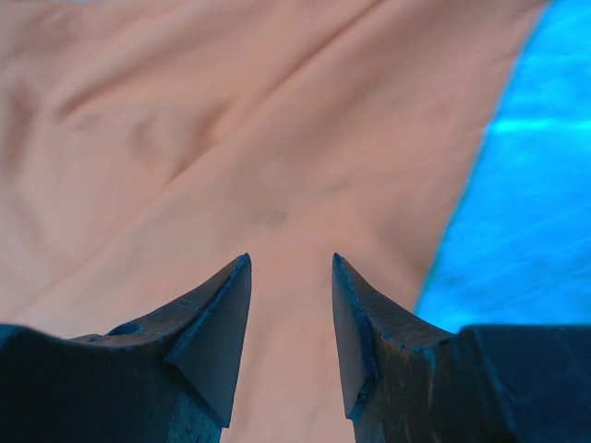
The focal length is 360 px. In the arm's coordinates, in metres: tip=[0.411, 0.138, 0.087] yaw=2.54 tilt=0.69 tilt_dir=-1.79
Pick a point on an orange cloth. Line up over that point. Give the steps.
Orange cloth: at (181, 136)
Spot straight below the gripper: (332, 220)
Error right in the image ≈ -0.102 m
Error up in the image ≈ 0.050 m
Image right, in the arm's axes = (cos(yaw), sin(yaw)) = (cos(2.54), sin(2.54)) = (-0.824, 0.566)
Image up, in the arm's axes = (-sin(yaw), cos(yaw)) = (-0.566, -0.824)
Move = error right × image right + error up × image up = -0.102 × (-0.824, 0.566) + 0.050 × (-0.566, -0.824) = (0.056, -0.099) m
Goal = tip + move = (0.411, 0.138) + (0.056, -0.099) = (0.467, 0.039) m
Length of the move = √(0.056² + (-0.099)²) = 0.114 m
Lined up before moving (within 0.02 m)? 0.114 ≥ 0.02, so no
